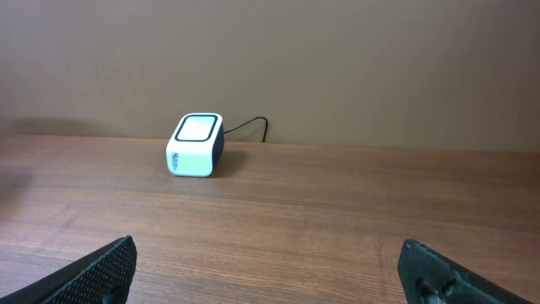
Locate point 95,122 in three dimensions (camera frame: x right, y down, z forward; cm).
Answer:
(-45.2, -7.6, 71.6)

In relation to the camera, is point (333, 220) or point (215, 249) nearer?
point (215, 249)

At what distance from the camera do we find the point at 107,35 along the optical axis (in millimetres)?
608

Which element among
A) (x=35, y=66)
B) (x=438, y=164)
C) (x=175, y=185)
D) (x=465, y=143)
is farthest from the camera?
(x=35, y=66)

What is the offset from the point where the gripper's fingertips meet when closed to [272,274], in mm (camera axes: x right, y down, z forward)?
(6, 105, 214)

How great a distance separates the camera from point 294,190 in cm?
45.7

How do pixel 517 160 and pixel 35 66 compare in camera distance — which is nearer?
pixel 517 160

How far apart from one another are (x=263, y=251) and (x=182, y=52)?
1.505ft

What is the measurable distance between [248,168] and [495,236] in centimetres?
38.6

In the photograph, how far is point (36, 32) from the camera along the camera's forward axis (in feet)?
2.09

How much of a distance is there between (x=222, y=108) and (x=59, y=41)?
0.42 meters

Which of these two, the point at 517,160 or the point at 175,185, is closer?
the point at 175,185

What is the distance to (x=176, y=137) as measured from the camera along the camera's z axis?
1.700 feet

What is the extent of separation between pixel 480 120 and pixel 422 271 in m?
0.60

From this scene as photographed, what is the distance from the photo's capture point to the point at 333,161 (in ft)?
1.79

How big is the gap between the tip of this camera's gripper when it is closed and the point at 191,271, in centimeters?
26.1

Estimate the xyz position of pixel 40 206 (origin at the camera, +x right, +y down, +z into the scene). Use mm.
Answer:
(-374, 91, 446)

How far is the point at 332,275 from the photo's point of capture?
305 mm

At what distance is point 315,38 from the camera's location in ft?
1.75

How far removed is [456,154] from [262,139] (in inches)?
16.03

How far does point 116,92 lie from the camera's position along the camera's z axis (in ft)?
2.19

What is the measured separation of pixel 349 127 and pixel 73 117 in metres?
0.71

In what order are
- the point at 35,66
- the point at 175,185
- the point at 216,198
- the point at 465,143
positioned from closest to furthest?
the point at 216,198
the point at 175,185
the point at 465,143
the point at 35,66

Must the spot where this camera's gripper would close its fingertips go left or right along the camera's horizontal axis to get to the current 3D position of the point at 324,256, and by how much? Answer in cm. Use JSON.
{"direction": "right", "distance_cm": 6.9}

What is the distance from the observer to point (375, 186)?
0.46 metres

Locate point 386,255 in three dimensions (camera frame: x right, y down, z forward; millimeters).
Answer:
(143, 125, 326)

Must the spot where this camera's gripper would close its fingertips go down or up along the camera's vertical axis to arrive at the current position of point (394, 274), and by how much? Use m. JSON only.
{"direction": "down", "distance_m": 0.103}
